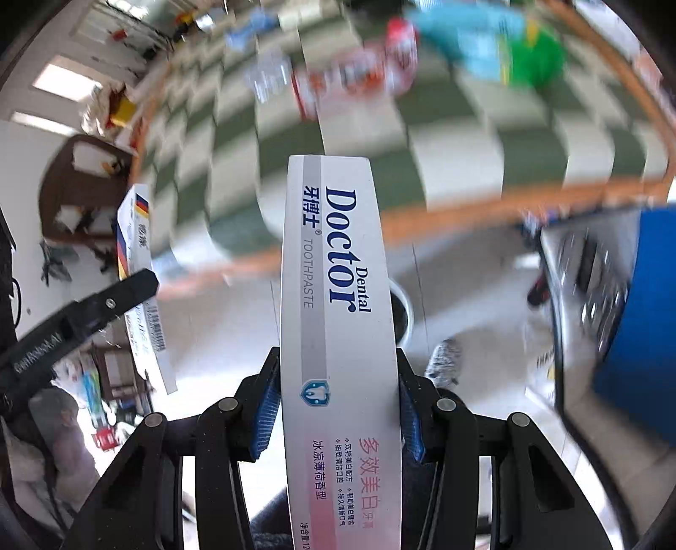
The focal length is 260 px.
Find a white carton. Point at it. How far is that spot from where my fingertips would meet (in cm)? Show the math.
Where the fingertips would meet: at (338, 358), depth ≈ 12.9 cm
White carton: at (339, 359), depth ≈ 9.8 cm
Ahead = object depth − fingertip depth = 9.8 − 12.9 = -3.1 cm
Right of the fingertips ≈ 0.0 cm
Down from the fingertips ≈ -0.8 cm
Straight-line distance = √(ahead² + right² + down²) = √((-3.1)² + 0.0² + (-0.8)²) = 3.2 cm
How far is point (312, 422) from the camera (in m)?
0.089
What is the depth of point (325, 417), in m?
0.090
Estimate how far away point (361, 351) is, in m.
0.100
